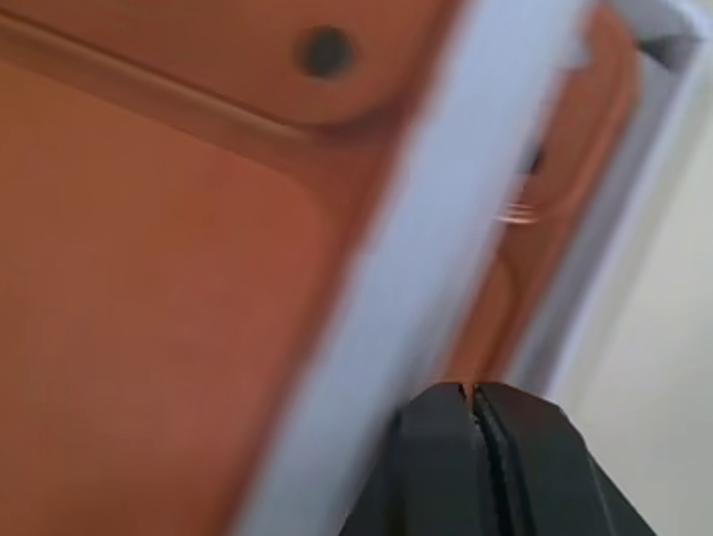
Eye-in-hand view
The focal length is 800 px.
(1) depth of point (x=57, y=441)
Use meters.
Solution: 0.082 m
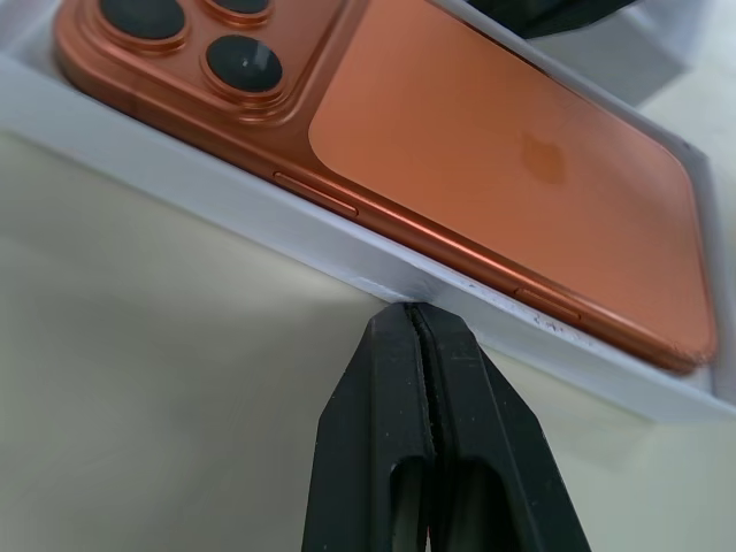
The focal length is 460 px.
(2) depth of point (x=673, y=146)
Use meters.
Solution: 0.146 m
